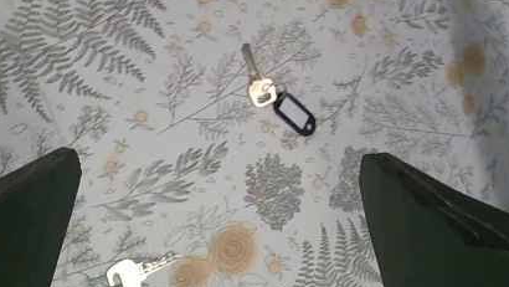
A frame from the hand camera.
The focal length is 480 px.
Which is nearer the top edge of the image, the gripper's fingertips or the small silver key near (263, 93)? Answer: the small silver key near (263, 93)
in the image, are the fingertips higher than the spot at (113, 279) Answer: yes
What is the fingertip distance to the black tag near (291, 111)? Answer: roughly 0.270 meters
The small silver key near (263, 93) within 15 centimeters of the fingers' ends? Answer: no
